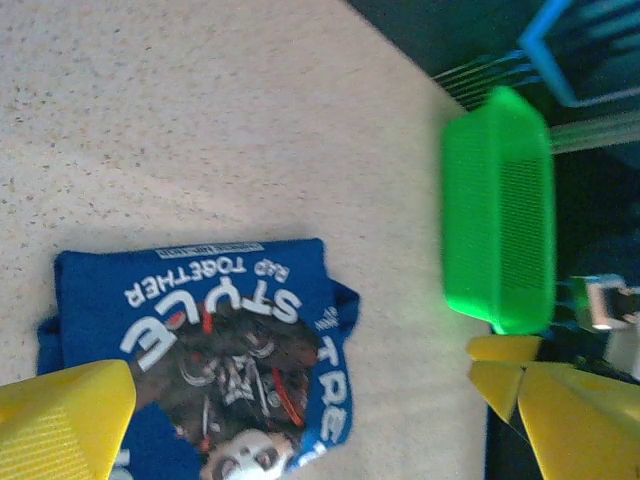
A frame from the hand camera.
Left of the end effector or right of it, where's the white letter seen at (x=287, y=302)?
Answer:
Left
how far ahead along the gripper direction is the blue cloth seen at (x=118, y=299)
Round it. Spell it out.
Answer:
Fifteen centimetres
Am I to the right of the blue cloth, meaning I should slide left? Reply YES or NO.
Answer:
YES
